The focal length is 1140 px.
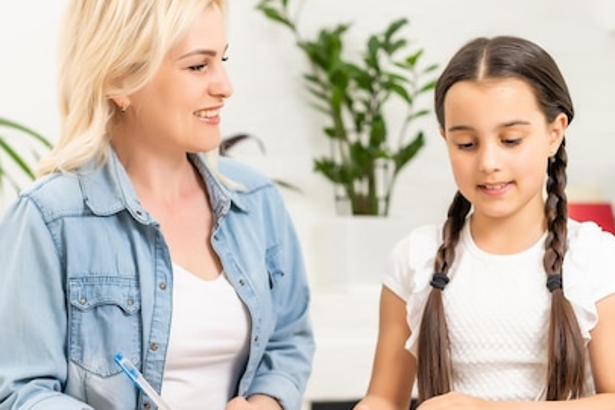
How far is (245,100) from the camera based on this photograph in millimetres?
3190

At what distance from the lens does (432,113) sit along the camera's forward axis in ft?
11.0

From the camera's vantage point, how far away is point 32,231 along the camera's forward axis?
156 centimetres

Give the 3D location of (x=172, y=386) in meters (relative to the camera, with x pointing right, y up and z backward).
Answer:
(-0.20, -0.27, -1.66)

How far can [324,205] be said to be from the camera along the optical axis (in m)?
3.27

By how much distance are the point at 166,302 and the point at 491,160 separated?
0.50m

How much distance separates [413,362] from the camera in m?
1.69

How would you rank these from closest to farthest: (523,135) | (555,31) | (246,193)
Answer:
(523,135)
(246,193)
(555,31)

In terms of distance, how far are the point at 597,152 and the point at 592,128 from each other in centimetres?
8

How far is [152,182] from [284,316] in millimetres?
316

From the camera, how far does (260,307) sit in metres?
1.72

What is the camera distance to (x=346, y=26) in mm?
3185

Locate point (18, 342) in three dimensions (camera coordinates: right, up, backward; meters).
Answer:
(-0.39, -0.18, -1.52)

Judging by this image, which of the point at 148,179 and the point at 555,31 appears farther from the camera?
the point at 555,31

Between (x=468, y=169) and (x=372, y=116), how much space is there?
161 cm

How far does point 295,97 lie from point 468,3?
61cm

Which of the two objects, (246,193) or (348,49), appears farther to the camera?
(348,49)

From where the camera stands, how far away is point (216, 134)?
1.69m

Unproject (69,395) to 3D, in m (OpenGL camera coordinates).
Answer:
(-0.33, -0.26, -1.56)

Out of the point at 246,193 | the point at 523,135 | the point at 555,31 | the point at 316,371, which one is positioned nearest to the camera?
the point at 523,135

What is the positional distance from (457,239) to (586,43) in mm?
1996

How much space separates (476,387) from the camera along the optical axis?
1.59 meters
